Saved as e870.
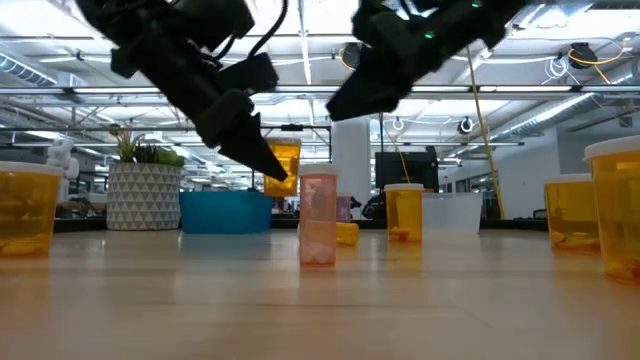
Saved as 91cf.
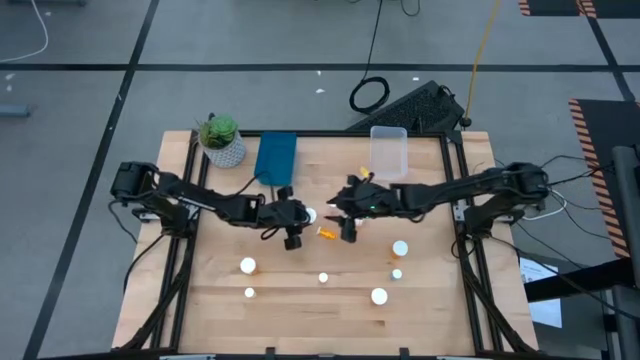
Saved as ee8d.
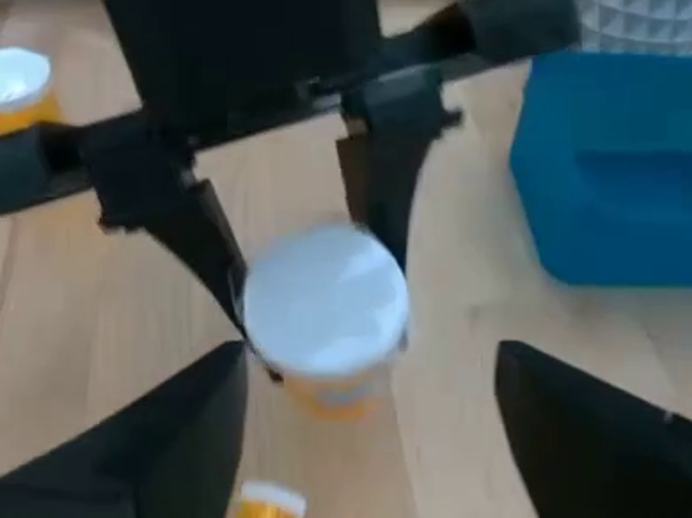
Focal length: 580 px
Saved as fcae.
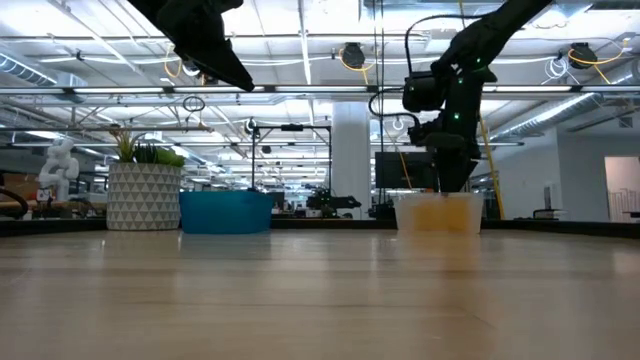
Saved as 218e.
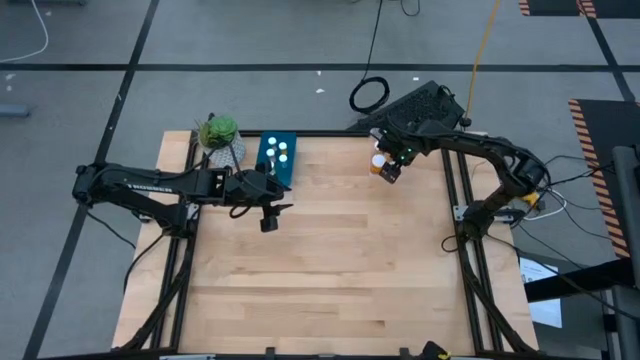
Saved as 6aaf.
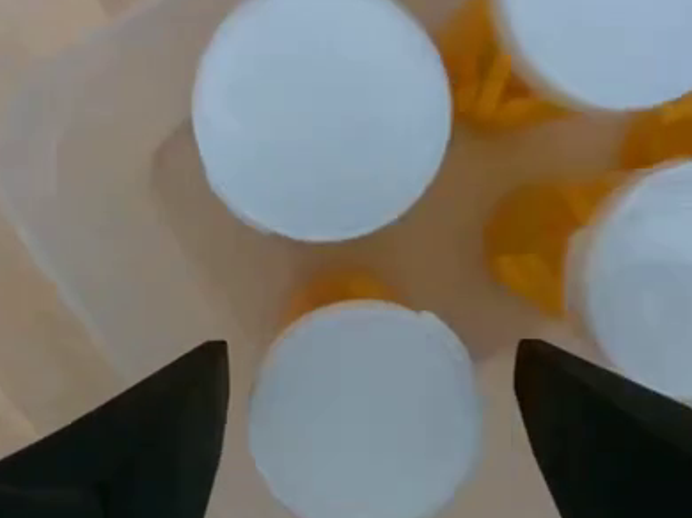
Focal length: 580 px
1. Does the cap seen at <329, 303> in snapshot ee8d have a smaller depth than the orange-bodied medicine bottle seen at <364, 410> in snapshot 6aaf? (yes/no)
no
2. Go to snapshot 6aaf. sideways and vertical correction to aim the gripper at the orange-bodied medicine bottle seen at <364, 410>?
left 0.1 cm, then down 0.7 cm
